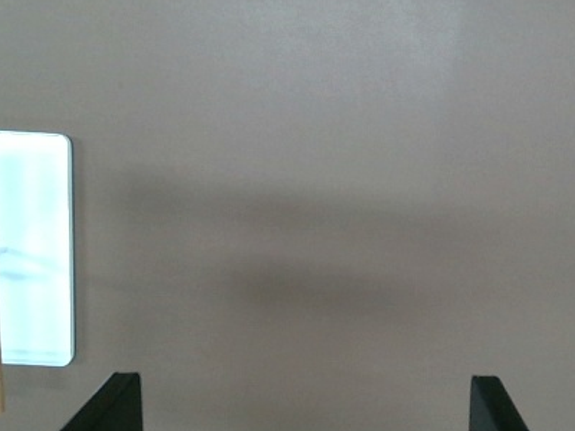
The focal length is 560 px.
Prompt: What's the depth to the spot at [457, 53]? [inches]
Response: Roughly 20.2 in.

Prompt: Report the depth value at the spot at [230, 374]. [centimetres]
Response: Roughly 60.6 cm.

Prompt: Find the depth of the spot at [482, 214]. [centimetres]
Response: Roughly 54.6 cm.

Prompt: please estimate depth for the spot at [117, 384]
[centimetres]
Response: Roughly 14.9 cm.

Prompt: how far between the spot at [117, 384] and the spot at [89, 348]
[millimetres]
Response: Roughly 498 mm.

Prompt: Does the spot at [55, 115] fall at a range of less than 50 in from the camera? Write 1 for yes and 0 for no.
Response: 1

